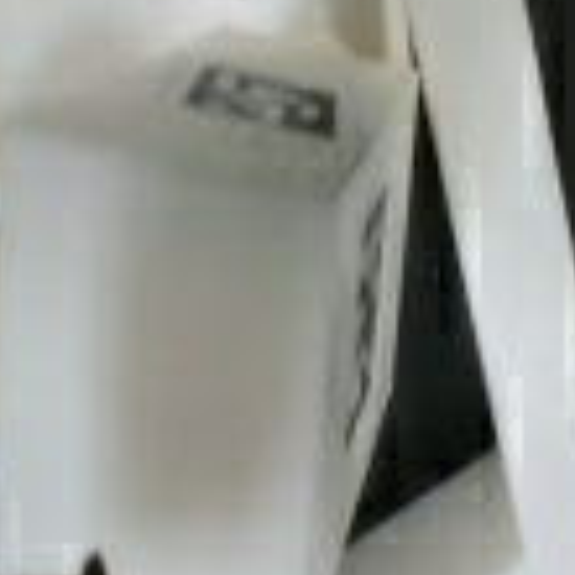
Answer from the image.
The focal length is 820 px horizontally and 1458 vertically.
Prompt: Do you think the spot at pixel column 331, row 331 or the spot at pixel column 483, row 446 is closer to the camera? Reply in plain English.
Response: The spot at pixel column 331, row 331 is closer.

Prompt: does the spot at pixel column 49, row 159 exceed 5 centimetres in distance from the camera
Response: yes

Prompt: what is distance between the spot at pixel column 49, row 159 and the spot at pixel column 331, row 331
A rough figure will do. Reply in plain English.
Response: Just about 3 centimetres.

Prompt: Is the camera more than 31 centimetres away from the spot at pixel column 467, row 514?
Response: no

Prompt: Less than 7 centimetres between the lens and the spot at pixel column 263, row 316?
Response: no

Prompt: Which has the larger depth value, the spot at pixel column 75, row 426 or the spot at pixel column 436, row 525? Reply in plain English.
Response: The spot at pixel column 436, row 525 is further away.

